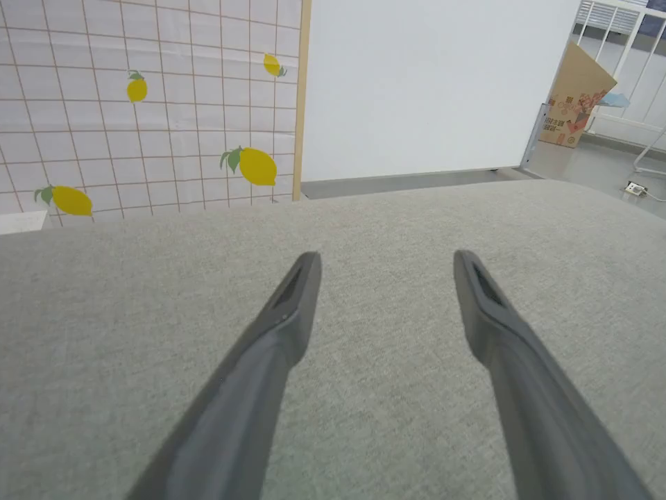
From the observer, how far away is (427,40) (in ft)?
2.89

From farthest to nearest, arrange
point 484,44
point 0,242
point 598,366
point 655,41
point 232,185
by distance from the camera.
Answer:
point 655,41
point 484,44
point 232,185
point 0,242
point 598,366

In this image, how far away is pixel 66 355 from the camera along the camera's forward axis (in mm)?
135

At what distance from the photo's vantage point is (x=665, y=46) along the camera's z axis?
1967 mm

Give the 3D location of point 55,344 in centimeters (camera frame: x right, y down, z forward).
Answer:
(-10.5, 3.6, 13.9)

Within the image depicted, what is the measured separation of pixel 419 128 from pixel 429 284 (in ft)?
3.10

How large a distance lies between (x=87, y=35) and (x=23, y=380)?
55.9 cm

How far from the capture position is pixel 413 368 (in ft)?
0.47

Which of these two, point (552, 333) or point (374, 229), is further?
point (374, 229)

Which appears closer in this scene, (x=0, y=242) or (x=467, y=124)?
(x=0, y=242)

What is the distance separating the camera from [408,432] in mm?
119

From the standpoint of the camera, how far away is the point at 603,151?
2156 millimetres

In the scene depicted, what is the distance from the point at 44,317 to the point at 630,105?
3.23m

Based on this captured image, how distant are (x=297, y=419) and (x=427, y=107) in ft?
3.44

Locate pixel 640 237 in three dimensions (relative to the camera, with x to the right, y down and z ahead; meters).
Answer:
(0.335, -0.013, 0.331)

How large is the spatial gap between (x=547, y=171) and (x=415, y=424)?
5.903ft

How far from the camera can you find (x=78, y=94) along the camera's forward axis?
1.730 feet

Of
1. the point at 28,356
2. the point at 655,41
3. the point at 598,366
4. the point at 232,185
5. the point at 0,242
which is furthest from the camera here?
the point at 655,41

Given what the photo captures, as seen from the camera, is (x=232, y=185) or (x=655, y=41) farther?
(x=655, y=41)

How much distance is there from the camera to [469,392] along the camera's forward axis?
0.14m

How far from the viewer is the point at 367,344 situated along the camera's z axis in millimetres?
152

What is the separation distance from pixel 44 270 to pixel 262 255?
10.3cm

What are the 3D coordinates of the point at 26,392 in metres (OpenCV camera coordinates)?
(-0.101, 0.047, 0.121)
